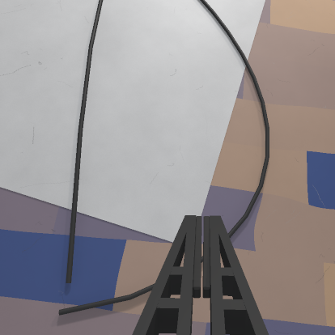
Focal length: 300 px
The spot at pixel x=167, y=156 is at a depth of 26.9 cm.
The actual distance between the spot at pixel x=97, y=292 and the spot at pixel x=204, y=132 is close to 16.1 cm.
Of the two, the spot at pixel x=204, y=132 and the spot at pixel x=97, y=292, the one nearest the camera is the spot at pixel x=97, y=292.
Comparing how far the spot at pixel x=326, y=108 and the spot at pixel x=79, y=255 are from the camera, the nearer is the spot at pixel x=79, y=255.
